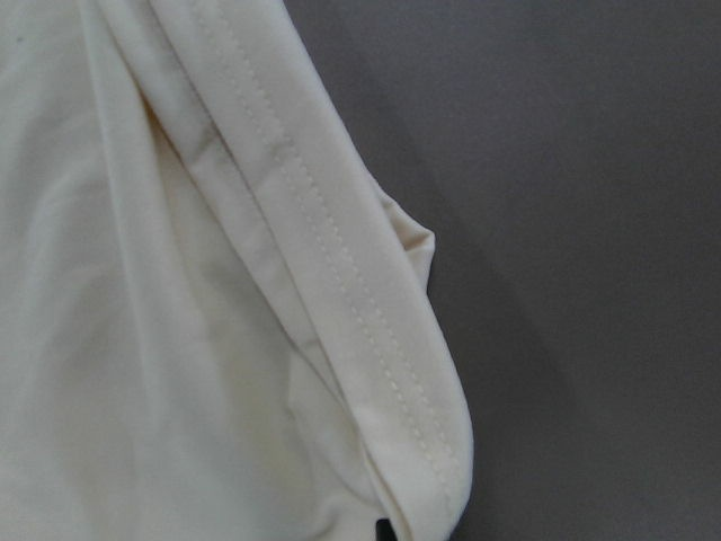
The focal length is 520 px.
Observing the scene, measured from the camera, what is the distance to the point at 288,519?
17.3cm

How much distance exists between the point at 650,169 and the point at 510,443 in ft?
0.33

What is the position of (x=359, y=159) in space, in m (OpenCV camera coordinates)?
(-0.001, -0.034, 0.163)

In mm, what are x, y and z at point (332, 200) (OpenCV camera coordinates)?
(-9, -21, 161)

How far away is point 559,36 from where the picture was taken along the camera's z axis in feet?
0.55

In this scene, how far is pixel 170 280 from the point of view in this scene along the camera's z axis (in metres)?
0.16

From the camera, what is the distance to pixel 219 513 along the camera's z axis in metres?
0.17

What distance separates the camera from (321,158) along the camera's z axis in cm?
16.1

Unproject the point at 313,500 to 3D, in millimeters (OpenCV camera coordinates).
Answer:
(-16, 77, 172)

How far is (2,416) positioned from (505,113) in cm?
20.1

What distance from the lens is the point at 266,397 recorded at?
172 millimetres

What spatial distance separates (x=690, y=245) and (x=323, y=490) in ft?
0.47

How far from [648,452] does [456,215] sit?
100 mm

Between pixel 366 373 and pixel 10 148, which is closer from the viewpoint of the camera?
pixel 366 373

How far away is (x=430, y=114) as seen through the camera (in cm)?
17.3

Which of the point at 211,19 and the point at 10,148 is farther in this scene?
the point at 10,148

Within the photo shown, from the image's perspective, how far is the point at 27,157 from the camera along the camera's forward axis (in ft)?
0.59

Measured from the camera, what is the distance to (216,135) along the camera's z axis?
0.16m

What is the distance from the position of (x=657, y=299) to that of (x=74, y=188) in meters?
0.20

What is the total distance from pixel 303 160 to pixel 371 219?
2.8 cm
